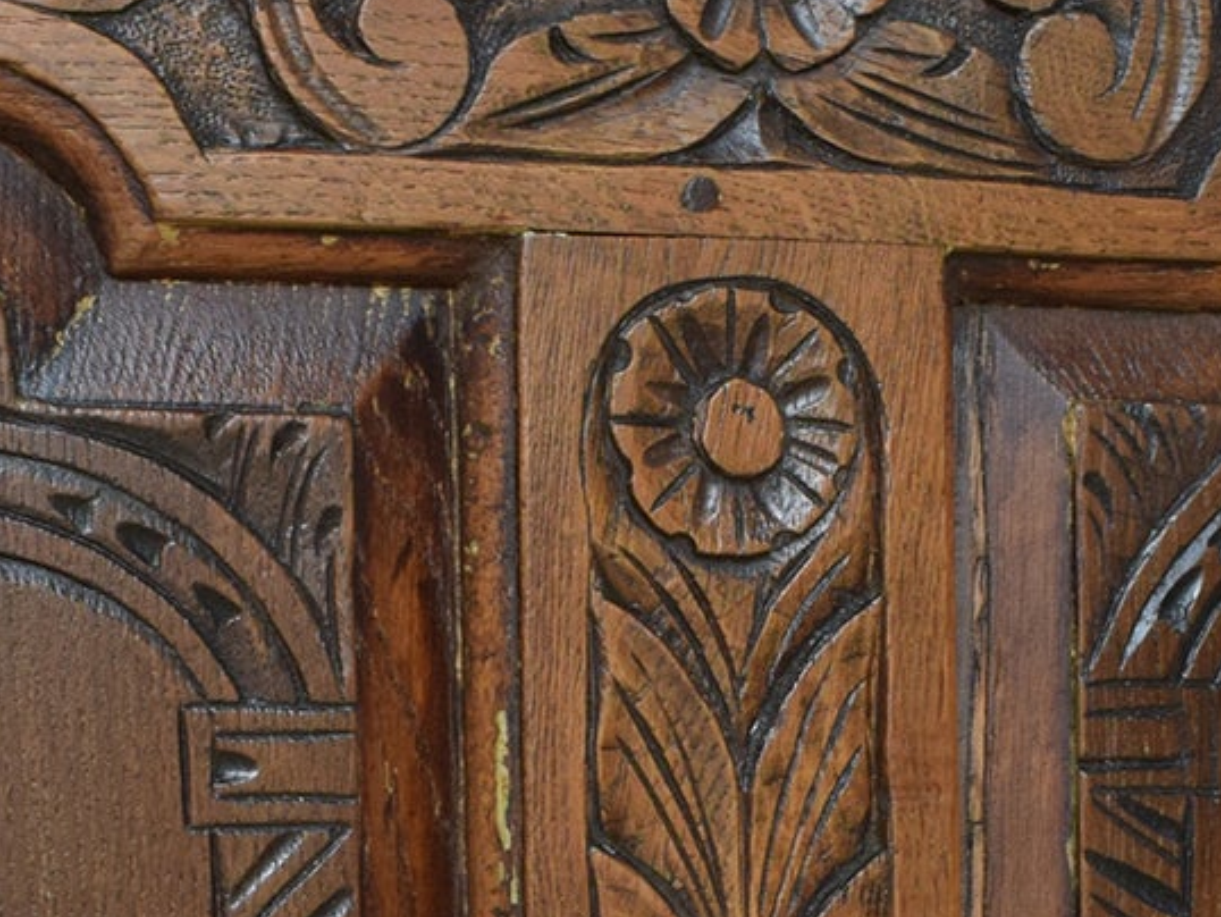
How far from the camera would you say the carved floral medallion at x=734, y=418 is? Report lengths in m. 1.032 meters
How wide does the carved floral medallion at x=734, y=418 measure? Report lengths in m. 0.061 meters
